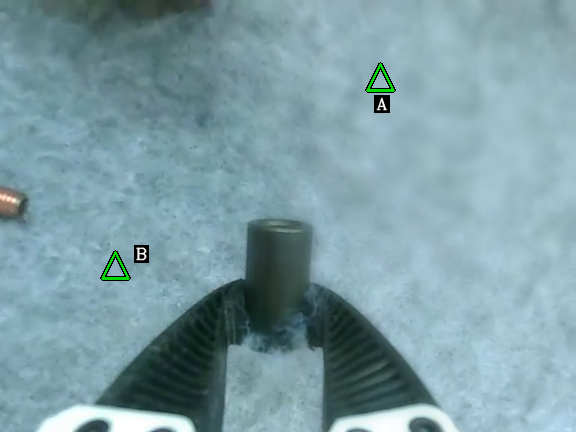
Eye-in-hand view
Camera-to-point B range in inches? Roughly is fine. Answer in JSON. {"answer_in": 6}
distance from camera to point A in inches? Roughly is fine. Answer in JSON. {"answer_in": 6}
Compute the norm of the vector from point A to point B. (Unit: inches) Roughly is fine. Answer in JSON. {"answer_in": 5}
